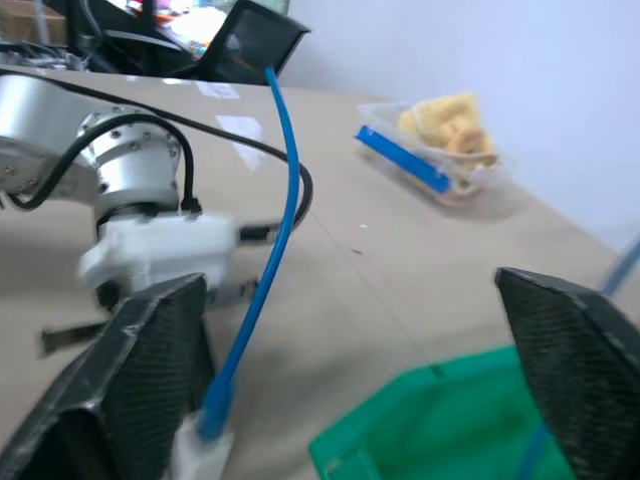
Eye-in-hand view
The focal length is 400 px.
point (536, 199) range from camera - 630 millimeters
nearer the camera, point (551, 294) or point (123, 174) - Point (551, 294)
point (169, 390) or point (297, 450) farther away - Point (297, 450)
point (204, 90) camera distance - 614 millimeters
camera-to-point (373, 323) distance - 329 millimeters
